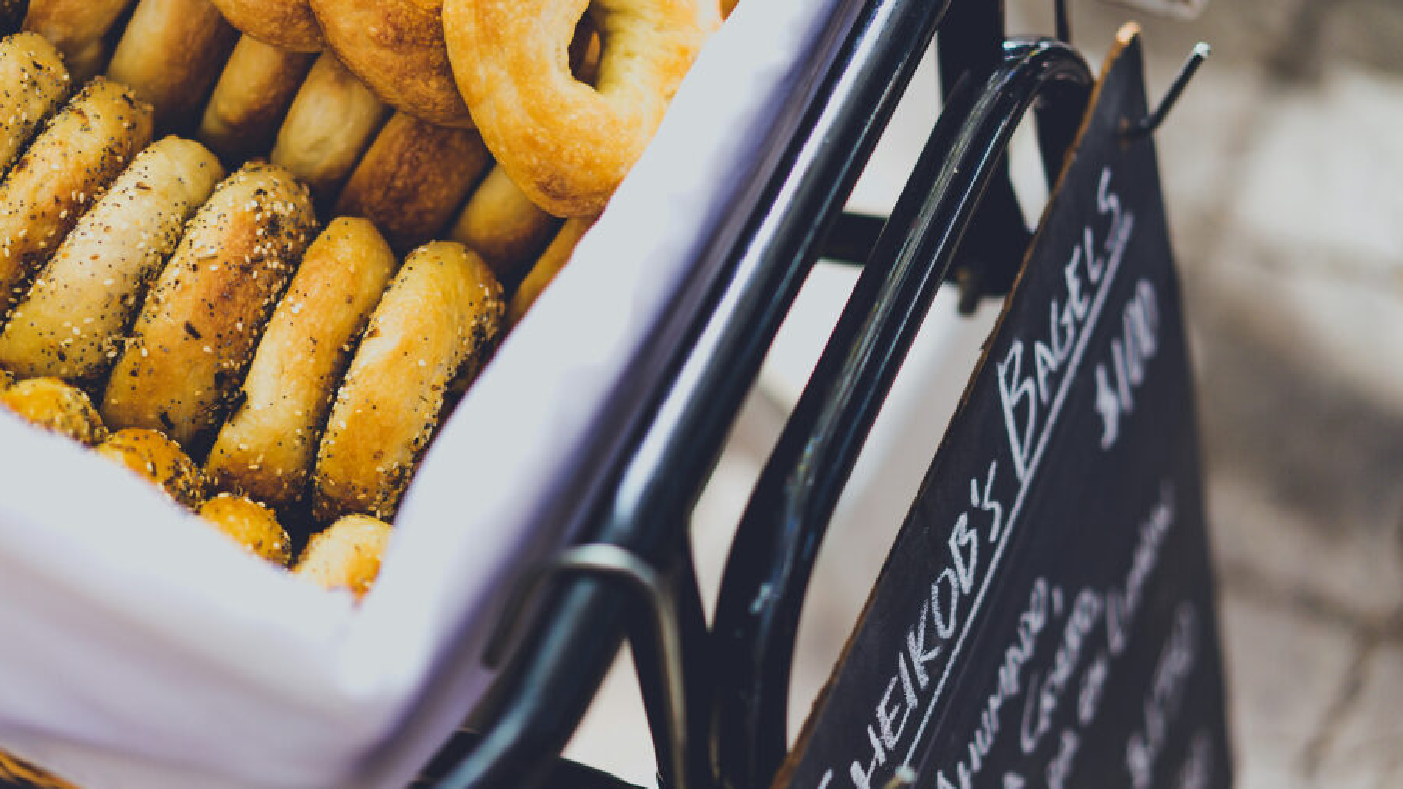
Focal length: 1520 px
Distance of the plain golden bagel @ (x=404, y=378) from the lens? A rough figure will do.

50cm.

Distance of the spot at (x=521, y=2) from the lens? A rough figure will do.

47cm.

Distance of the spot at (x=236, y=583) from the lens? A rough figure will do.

35cm.

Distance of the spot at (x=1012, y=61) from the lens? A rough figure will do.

48cm.

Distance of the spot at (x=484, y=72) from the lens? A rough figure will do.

48cm.

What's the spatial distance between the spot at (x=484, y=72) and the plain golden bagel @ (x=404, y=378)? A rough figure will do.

10cm.

